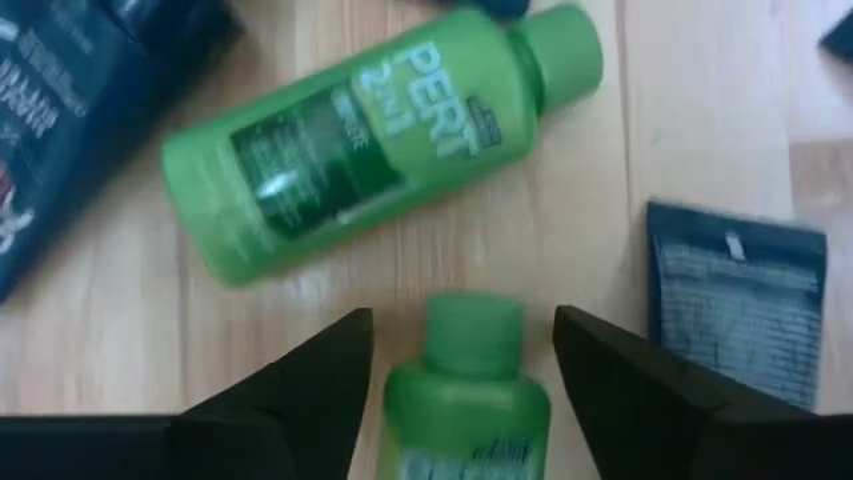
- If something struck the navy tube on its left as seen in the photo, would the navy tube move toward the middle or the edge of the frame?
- The edge
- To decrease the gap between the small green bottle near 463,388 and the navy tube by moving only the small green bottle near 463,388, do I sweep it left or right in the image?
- Right
